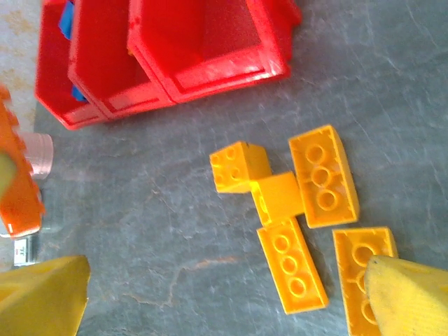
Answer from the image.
How far does the arm still need to advance before the fingertips are even with the yellow bricks located at (323, 176) in cm?
Answer: That'd be 9.5 centimeters.
The yellow bricks located at (323, 176) sideways from the fingers: how far in cm?
Answer: My estimate is 6.5 centimeters to the right.
